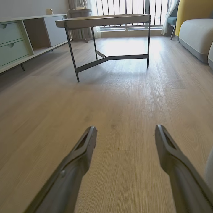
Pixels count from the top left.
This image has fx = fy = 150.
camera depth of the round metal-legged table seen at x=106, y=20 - 0.96 metres
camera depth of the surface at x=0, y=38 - 1.26 metres
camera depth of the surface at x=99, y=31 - 3.19 metres
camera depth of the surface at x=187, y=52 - 1.72 metres
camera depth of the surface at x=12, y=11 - 1.75 metres
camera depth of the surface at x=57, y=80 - 1.40 metres
